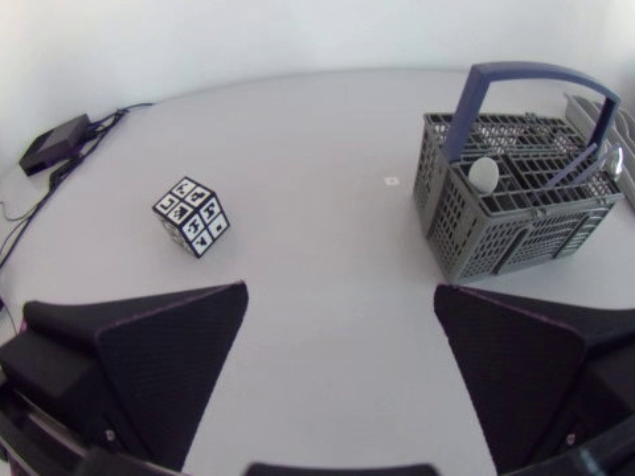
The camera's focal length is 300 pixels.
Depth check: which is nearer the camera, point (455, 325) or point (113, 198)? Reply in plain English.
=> That's point (455, 325).
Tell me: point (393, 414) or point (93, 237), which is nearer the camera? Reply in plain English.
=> Point (393, 414) is nearer the lens.
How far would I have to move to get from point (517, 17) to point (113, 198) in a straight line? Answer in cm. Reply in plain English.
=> ~98.9 centimeters
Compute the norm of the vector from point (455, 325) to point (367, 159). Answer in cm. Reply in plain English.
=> About 36.5 centimeters, straight-line.
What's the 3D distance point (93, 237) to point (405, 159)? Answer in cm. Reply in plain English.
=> Straight line: 50.3 centimeters.
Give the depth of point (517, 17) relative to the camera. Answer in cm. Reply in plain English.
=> It's about 47.7 centimeters away.
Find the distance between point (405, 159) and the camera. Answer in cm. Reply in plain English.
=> 41.8 centimeters or so.
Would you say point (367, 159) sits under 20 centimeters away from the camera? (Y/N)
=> N
